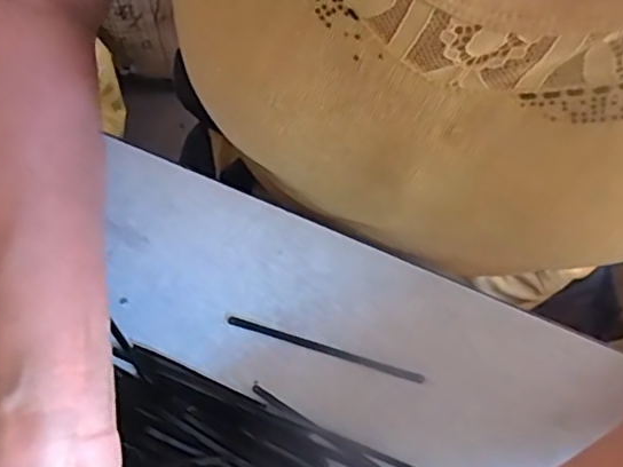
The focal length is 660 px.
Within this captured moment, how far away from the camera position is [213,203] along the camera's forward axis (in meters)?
0.35

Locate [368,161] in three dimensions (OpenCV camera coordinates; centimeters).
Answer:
(2.3, -2.9, 27.3)

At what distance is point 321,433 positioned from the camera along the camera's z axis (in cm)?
32.1

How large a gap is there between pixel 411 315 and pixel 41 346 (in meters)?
0.18

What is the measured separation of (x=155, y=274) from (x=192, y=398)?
0.07 m

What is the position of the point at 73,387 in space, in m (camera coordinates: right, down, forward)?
(-0.089, 0.058, 0.242)

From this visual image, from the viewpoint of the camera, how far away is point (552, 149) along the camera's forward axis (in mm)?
241

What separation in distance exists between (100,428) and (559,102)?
20.3 centimetres

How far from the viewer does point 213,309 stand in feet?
1.10

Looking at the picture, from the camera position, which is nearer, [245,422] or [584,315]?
[245,422]

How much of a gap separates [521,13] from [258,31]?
91 mm

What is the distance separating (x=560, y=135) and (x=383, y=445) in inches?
6.68

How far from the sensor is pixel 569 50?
8.26 inches

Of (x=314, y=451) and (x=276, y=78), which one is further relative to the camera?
(x=314, y=451)

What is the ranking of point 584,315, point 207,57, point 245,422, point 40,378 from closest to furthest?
point 40,378 → point 207,57 → point 245,422 → point 584,315

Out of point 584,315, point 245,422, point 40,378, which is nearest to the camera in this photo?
point 40,378

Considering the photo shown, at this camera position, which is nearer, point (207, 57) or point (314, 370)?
point (207, 57)

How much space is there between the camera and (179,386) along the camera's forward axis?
0.32 m

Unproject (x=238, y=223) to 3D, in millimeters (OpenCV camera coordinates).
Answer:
(-38, -5, 347)

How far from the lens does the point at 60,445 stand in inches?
9.02

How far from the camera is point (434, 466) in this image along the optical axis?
0.32m

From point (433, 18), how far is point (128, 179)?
193mm

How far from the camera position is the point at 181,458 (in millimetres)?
306
